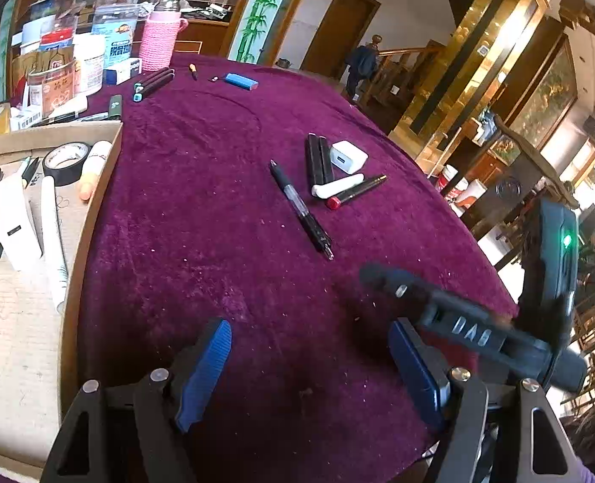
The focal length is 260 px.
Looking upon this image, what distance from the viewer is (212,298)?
0.169 metres

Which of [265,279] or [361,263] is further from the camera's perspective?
[361,263]

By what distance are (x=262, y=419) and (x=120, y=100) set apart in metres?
0.432

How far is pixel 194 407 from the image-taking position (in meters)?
0.067

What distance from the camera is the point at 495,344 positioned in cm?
9.3

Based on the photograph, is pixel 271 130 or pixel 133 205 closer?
pixel 133 205

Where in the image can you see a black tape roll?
(64,161)

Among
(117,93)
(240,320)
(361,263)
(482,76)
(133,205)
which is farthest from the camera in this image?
(482,76)

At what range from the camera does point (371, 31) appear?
3641 mm

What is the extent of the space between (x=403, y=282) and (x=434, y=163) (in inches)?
91.69

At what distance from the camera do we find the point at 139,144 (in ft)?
0.806

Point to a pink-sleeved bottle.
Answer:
(158,45)

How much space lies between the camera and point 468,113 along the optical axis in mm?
1681

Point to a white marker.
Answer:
(53, 236)

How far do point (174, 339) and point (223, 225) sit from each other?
4.19 inches

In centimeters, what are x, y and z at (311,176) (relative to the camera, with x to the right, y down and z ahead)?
(1.6, -7.7, 30.2)

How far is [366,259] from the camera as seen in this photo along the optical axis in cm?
25.0

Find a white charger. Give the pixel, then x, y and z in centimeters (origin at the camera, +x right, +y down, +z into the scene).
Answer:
(348, 157), at (7.0, -11.8, 34.5)

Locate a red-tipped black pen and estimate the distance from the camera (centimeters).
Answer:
(356, 191), 30.7 centimeters

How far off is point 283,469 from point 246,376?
63mm

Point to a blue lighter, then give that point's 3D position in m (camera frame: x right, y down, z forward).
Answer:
[240,80], at (-0.122, -0.334, 0.462)

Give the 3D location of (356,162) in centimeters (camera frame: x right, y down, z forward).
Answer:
(8.2, -11.1, 34.8)

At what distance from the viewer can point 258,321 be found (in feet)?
0.558
